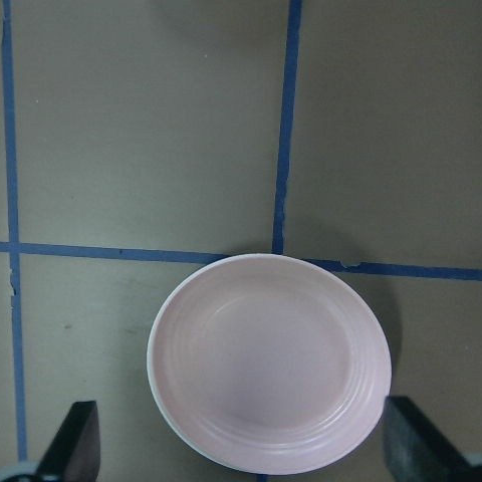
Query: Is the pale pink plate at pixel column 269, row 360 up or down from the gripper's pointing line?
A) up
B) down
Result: B
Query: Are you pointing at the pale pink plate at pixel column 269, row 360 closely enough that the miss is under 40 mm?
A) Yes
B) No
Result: B
